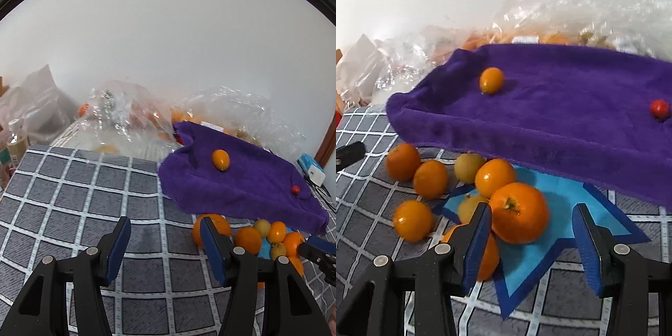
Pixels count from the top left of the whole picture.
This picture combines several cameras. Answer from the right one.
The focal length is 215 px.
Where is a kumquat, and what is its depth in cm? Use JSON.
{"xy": [491, 80], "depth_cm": 25.7}
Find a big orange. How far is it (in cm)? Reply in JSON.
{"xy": [519, 213], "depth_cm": 12.4}
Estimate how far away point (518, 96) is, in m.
0.258
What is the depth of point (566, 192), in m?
0.165
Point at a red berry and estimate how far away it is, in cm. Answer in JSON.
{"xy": [659, 107], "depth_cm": 19.0}
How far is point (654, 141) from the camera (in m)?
0.181
